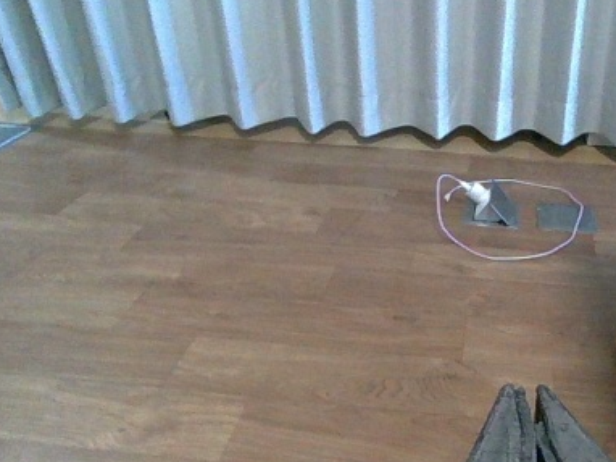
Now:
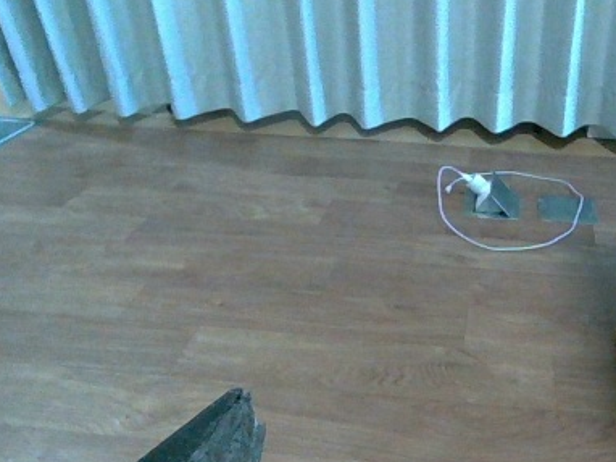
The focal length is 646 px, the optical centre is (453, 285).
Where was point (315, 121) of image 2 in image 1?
[313, 129]
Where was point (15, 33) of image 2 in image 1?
[11, 39]
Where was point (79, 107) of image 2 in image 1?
[76, 113]
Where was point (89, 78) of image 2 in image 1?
[86, 84]
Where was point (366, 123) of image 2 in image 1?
[365, 131]
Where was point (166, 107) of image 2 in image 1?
[164, 113]
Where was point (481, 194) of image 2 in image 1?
[480, 202]
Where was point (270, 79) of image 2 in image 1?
[267, 86]
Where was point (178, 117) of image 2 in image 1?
[175, 123]
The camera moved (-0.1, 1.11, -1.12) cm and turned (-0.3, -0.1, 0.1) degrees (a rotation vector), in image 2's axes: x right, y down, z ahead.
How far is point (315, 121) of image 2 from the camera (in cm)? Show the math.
In image 1: (313, 129)
Lens distortion: small
With the camera's turn undone = (313, 129) rotated by (0.3, 0.1, -0.1) degrees = (314, 126)
Disparity in y = 126 - 121 = 5 px, too small to triangulate
Depth by eye ~ 161.9 cm
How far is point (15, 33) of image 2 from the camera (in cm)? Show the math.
In image 1: (11, 39)
Lens distortion: too large to triangulate
Depth by eye ~ 150.2 cm
